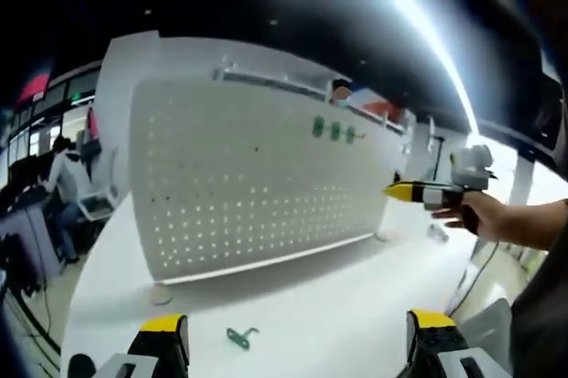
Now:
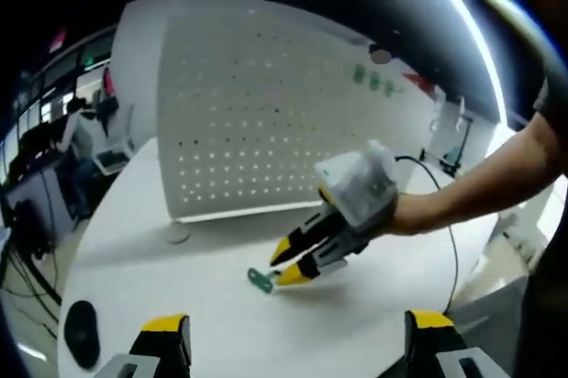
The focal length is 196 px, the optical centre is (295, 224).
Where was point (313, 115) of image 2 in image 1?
[276, 176]
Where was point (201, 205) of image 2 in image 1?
[180, 269]
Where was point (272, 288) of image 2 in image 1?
[249, 345]
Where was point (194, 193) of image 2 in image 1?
[172, 258]
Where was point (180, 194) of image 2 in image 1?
[160, 259]
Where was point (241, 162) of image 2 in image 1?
[213, 228]
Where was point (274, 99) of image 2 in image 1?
[237, 166]
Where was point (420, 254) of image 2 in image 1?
[396, 291]
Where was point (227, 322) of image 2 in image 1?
[212, 376]
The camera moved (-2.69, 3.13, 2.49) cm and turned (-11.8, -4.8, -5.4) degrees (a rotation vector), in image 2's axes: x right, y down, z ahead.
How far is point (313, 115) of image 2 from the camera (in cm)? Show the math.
Match in image 1: (276, 176)
Lens distortion: too large to triangulate
Depth by eye ~ 31.4 cm
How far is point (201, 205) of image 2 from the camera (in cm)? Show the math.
Match in image 1: (180, 269)
Lens distortion: too large to triangulate
Depth by eye ~ 32.8 cm
